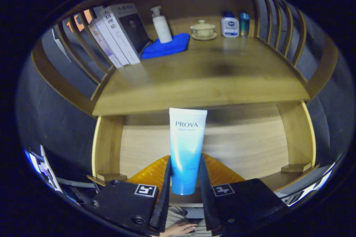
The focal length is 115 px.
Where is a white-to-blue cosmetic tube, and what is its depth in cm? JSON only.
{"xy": [186, 144], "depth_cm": 12.3}
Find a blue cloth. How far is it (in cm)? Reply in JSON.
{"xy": [166, 47], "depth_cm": 28.2}
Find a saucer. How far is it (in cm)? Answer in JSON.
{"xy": [204, 38], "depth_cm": 29.4}
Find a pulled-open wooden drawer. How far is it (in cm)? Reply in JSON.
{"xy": [247, 148], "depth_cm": 24.4}
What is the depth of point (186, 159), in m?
0.118
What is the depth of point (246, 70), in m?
0.207
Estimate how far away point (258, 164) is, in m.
0.215
